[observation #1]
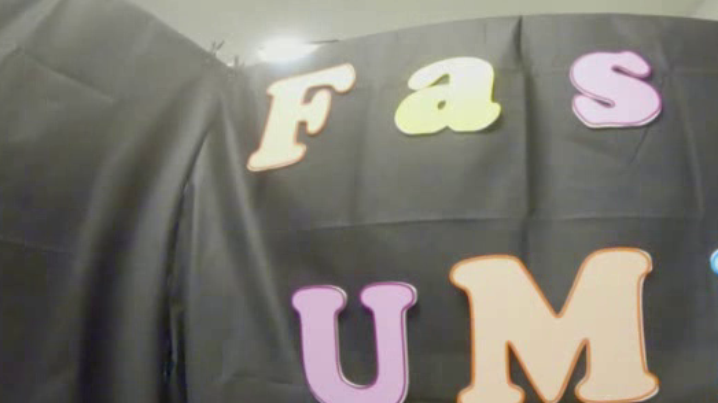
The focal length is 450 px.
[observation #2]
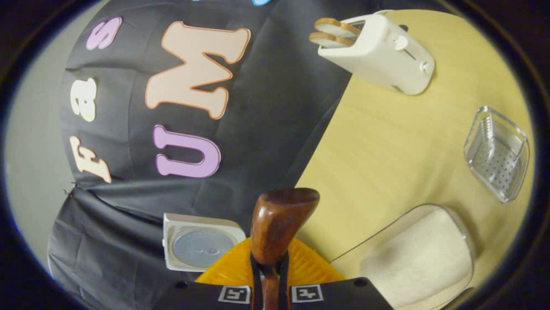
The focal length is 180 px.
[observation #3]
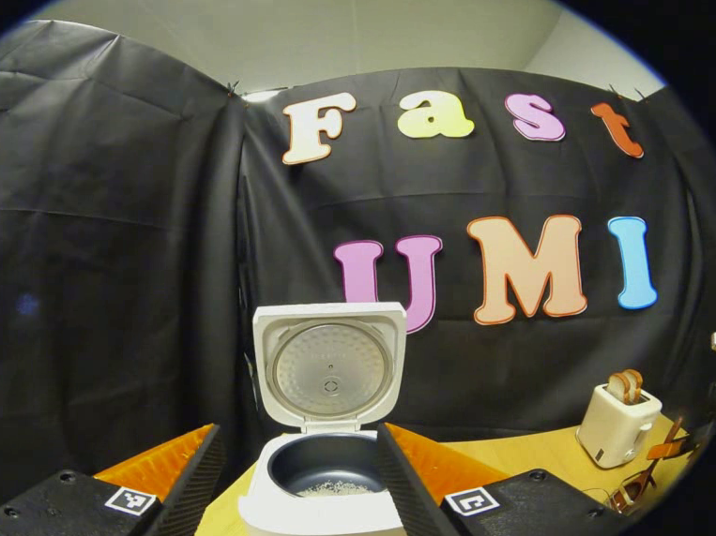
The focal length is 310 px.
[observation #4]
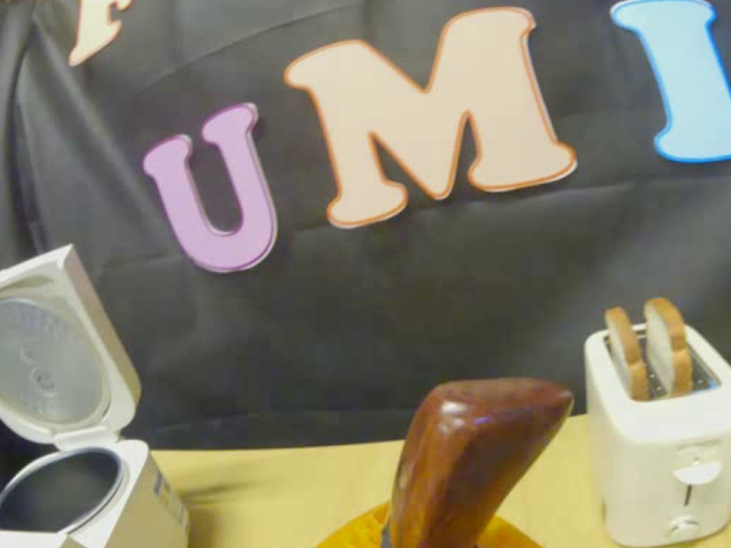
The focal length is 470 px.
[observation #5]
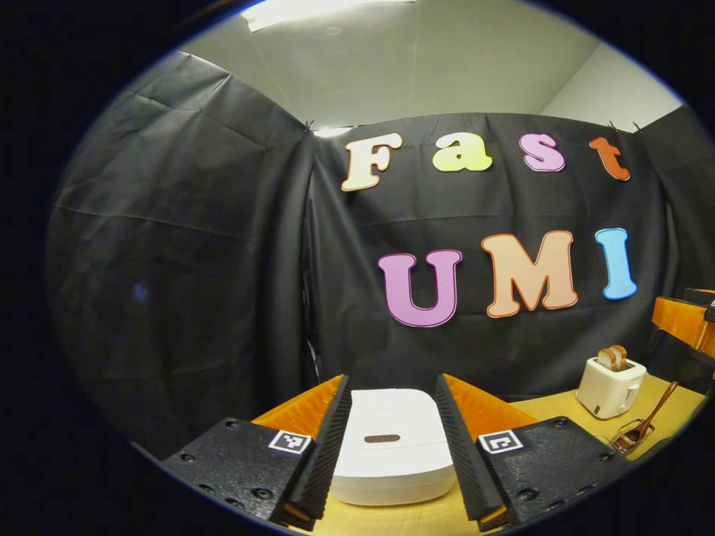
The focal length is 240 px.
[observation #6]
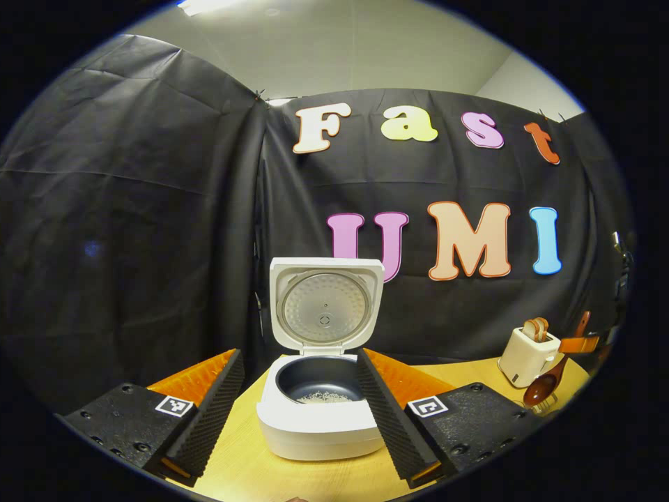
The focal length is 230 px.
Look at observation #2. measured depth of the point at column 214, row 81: 21 inches
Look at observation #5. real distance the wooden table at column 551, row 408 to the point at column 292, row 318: 35 inches
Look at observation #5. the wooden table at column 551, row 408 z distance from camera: 15 inches
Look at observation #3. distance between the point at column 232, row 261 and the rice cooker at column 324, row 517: 29 inches
